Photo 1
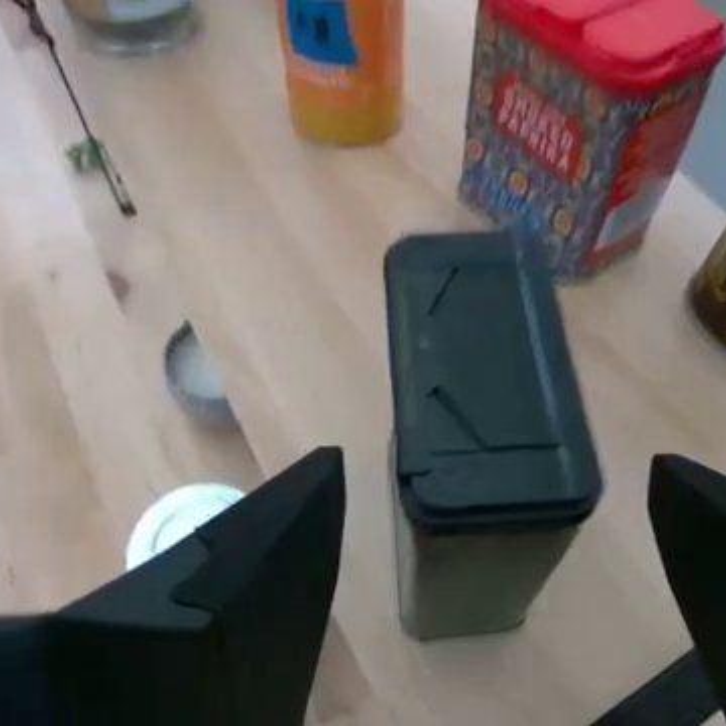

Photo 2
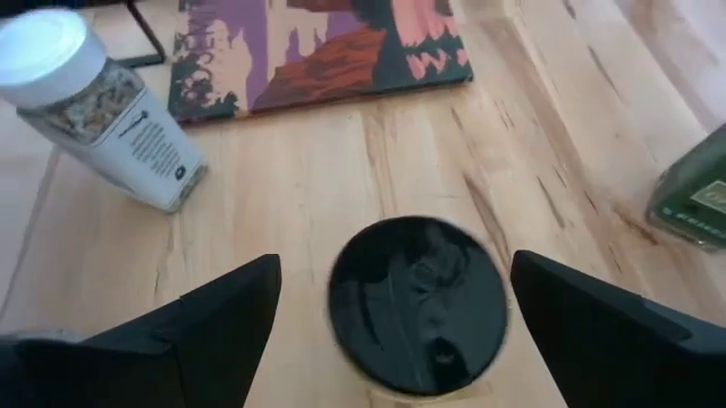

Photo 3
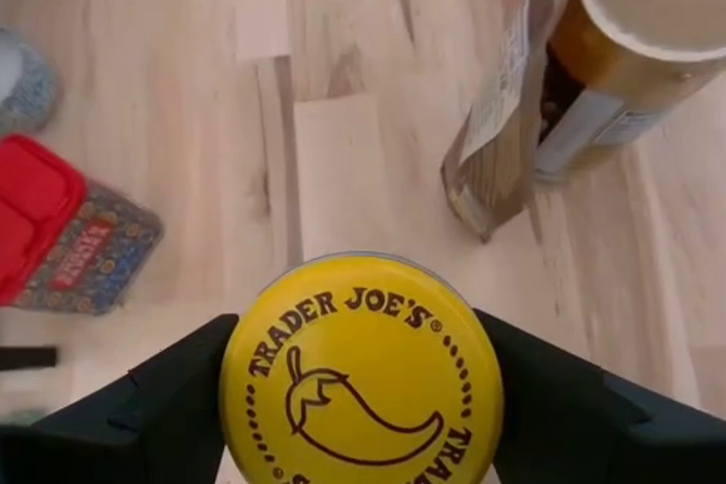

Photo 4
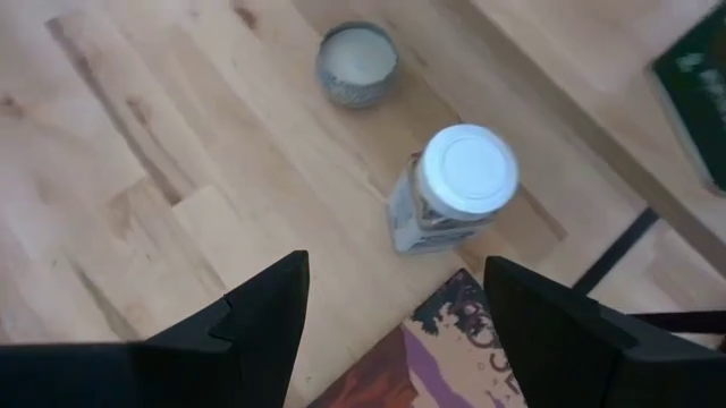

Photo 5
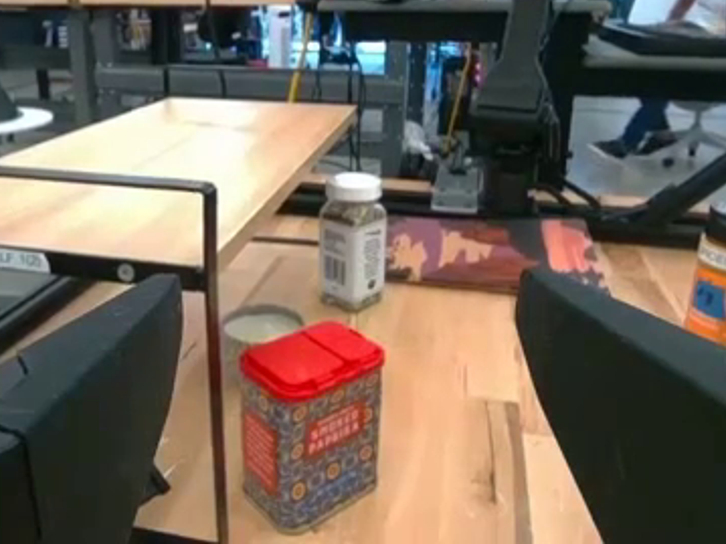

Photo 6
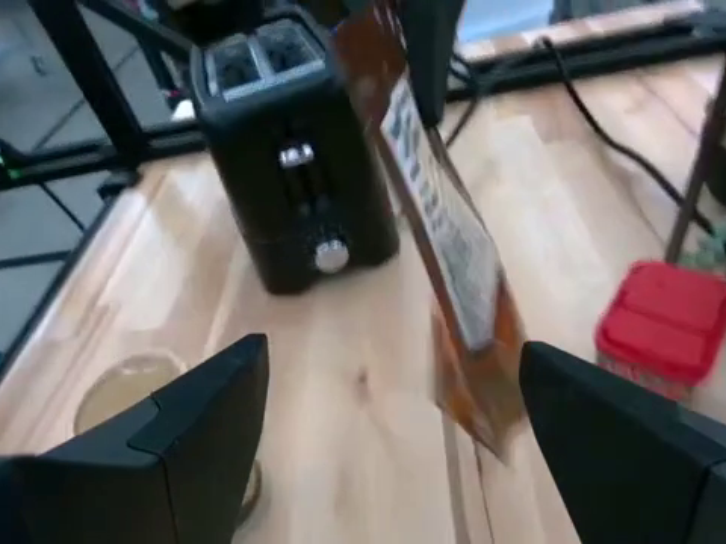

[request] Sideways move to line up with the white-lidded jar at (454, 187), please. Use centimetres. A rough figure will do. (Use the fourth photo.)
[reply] 3 cm right
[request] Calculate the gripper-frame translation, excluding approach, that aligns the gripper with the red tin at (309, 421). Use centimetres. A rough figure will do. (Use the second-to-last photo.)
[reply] 1 cm left / 15 cm down
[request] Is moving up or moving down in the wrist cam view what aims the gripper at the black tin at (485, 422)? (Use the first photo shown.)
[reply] Up
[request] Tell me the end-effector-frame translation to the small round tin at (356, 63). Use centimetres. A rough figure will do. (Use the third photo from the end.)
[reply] 2 cm left / 6 cm up / 19 cm forward
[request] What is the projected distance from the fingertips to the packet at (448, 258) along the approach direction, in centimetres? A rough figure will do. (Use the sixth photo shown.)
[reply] 2 cm
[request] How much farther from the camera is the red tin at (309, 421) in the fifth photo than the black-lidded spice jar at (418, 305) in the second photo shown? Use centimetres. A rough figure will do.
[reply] 21 cm
